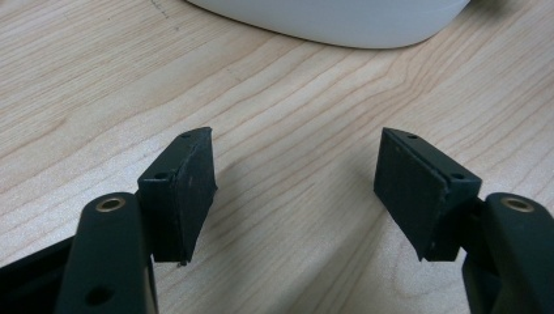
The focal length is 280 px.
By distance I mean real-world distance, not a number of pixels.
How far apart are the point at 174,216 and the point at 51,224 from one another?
0.206ft

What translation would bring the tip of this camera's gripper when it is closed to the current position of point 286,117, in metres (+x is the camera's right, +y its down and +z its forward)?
(-0.006, -0.019, 0.008)

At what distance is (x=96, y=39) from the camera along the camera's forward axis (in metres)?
0.137

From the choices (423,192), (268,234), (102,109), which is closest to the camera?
(423,192)

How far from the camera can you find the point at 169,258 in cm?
7.2

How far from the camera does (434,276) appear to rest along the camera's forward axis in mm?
93

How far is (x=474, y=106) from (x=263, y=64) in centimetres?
9.6

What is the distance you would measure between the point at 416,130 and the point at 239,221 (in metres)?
0.081

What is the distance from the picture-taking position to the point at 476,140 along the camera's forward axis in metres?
0.116

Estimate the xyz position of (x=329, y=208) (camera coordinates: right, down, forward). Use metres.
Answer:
(0.019, 0.019, 0.103)

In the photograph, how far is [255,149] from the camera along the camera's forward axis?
4.45 inches

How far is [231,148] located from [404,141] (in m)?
0.063

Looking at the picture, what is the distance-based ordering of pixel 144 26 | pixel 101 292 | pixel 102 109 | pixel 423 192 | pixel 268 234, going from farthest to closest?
pixel 144 26, pixel 102 109, pixel 268 234, pixel 423 192, pixel 101 292

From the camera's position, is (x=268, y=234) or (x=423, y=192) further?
(x=268, y=234)

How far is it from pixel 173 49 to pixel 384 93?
10.1cm

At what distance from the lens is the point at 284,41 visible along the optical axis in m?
0.139

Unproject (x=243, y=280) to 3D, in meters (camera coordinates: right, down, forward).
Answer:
(-0.011, 0.040, 0.092)

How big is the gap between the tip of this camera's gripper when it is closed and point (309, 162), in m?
0.003

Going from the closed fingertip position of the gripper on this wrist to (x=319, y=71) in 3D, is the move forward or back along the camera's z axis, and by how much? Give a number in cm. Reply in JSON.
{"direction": "forward", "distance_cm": 1.9}

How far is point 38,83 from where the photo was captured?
0.125 m

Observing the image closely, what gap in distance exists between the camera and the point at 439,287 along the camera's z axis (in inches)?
3.62

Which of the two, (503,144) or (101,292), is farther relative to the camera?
(503,144)

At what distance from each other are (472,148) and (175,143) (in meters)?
0.114

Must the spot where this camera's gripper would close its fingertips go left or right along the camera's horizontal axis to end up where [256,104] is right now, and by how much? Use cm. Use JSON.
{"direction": "left", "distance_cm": 1.9}

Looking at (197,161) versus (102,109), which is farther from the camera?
(102,109)

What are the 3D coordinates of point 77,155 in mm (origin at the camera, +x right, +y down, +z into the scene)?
(-78, -1, 110)

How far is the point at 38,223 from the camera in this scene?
0.324ft
